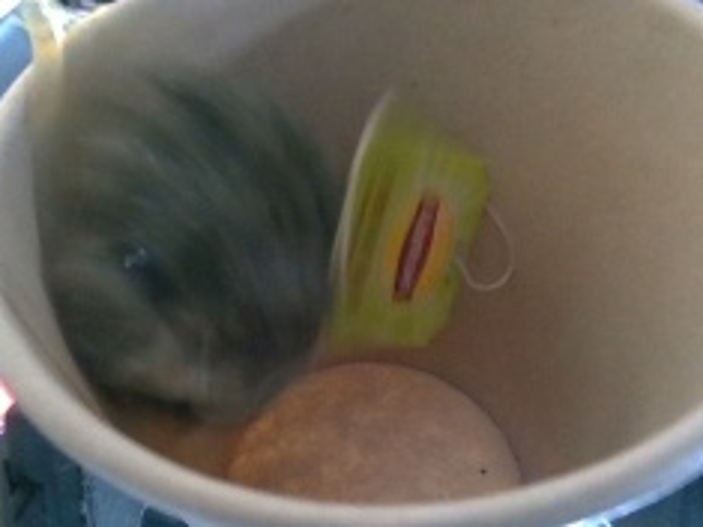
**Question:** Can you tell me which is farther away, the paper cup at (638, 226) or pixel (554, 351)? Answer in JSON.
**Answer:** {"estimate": "pixel (554, 351)"}

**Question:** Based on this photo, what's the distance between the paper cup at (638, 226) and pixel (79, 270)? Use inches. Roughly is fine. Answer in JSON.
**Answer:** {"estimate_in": 3}

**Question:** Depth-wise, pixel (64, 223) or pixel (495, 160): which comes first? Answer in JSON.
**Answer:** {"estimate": "pixel (64, 223)"}

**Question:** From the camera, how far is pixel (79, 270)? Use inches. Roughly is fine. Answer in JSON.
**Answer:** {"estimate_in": 3}

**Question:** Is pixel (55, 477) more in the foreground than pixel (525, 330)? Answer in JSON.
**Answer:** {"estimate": true}

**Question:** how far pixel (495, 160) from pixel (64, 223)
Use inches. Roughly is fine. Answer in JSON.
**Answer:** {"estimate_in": 3}

